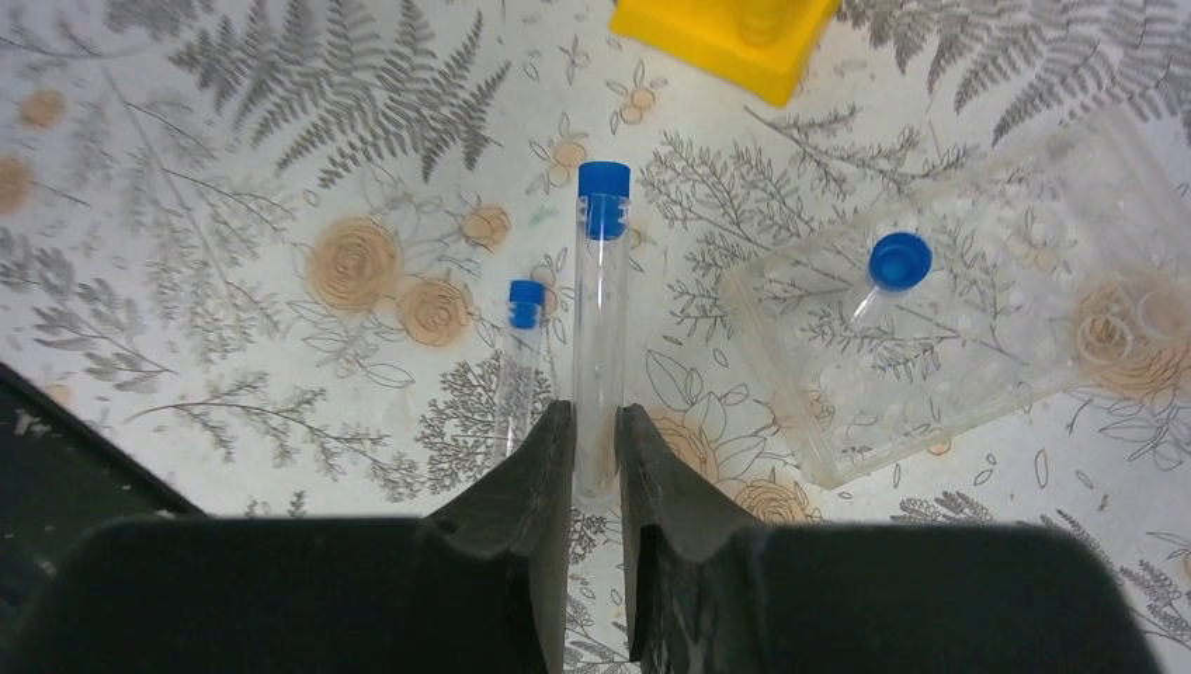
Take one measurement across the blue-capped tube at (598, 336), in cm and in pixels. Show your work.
Actual span ≈ 1.1 cm
Edges: (576, 336), (624, 338)
Span in the image = √((624 − 576)² + (338 − 336)²) = 48 px
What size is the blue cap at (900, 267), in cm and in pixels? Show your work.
Actual span ≈ 1.3 cm
Edges: (900, 232), (900, 291)
Span in the image = 291 − 232 = 59 px
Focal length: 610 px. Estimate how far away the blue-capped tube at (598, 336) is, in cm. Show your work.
Distance from the camera = focal length × actual span ÷ span in the image = 610 × 1.1 ÷ 48 = 14.0 cm
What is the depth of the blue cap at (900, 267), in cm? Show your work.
Distance from the camera = focal length × actual span ÷ span in the image = 610 × 1.3 ÷ 59 = 13.4 cm
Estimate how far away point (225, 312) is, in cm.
25.0
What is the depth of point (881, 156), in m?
0.229
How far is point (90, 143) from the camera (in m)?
0.270
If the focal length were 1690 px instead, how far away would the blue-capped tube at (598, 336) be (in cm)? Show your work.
Distance from the camera = focal length × actual span ÷ span in the image = 1690 × 1.1 ÷ 48 = 38.7 cm
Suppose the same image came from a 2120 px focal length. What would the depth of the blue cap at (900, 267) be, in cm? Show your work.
Distance from the camera = focal length × actual span ÷ span in the image = 2120 × 1.3 ÷ 59 = 46.7 cm
